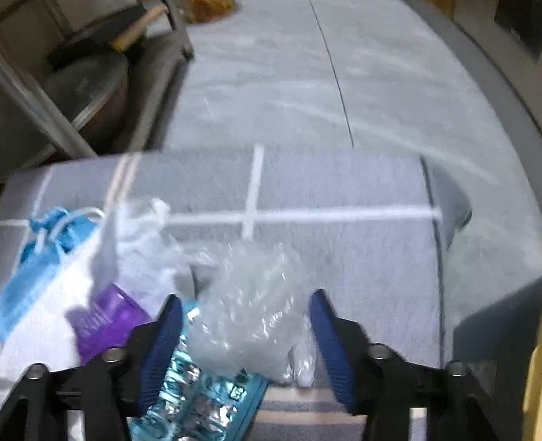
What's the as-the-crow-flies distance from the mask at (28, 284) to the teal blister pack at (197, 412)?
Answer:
approx. 14.2 centimeters
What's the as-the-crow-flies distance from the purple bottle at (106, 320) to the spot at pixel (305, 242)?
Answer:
approx. 13.3 centimeters
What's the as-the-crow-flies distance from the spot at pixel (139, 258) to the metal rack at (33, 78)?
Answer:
approx. 25.3 centimeters
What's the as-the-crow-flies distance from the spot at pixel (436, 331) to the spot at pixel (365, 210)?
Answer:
approx. 9.6 centimeters
